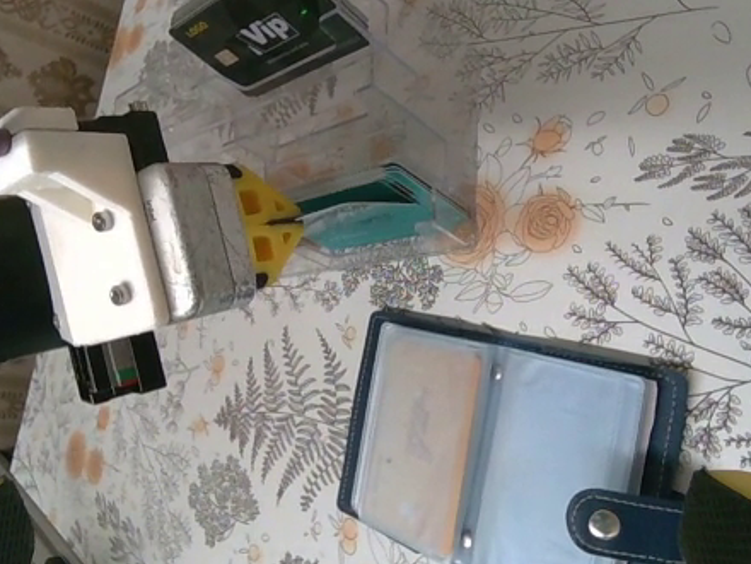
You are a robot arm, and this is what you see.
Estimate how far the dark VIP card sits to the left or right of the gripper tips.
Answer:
Looks like 0.036 metres left.
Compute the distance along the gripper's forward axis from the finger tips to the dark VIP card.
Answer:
0.243 metres in the pointing direction.
